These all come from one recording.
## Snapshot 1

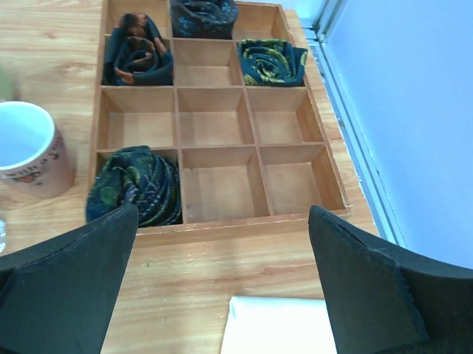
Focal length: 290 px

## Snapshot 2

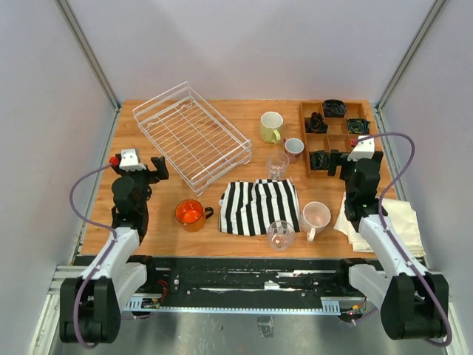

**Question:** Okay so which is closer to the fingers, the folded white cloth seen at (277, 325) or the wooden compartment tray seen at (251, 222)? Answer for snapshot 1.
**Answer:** Nearer: the wooden compartment tray

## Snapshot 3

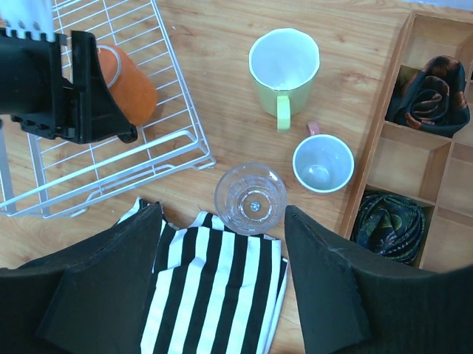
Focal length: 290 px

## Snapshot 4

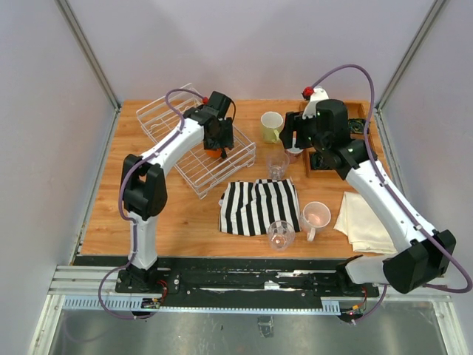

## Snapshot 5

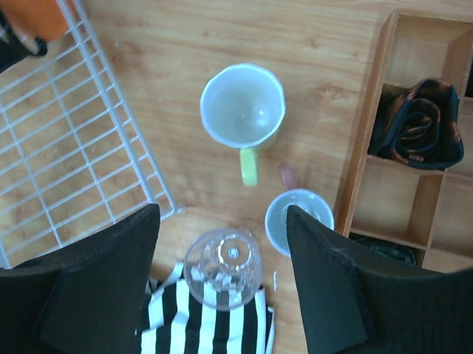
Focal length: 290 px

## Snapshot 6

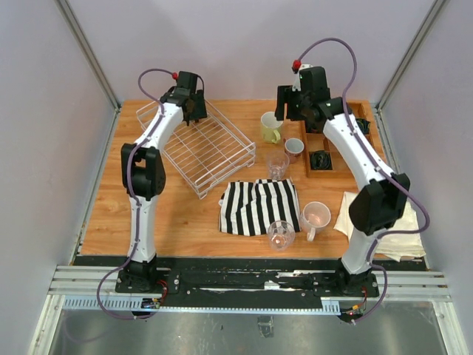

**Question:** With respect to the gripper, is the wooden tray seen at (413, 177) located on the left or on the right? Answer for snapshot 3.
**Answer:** For the wooden tray seen at (413, 177), it's right.

